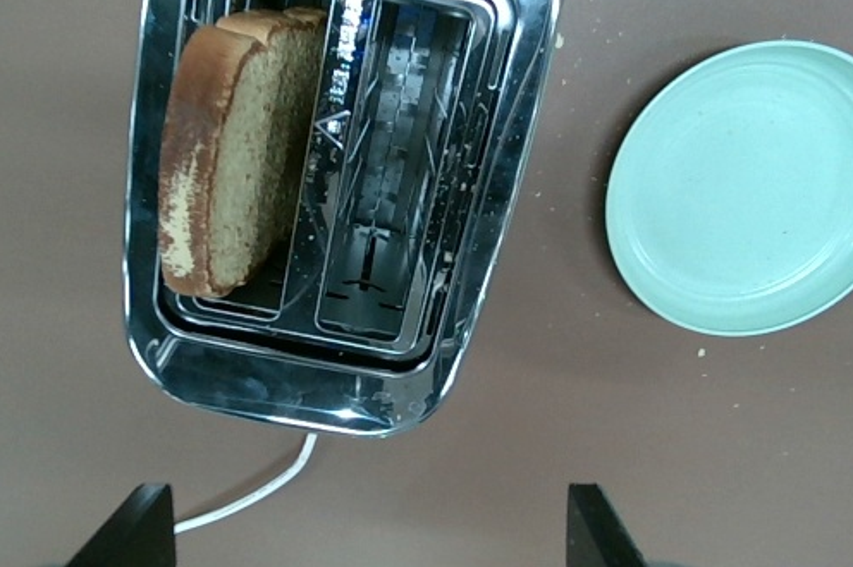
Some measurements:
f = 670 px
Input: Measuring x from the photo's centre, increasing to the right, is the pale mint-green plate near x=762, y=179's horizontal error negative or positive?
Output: positive
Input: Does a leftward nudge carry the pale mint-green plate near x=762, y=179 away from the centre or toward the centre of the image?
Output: toward the centre
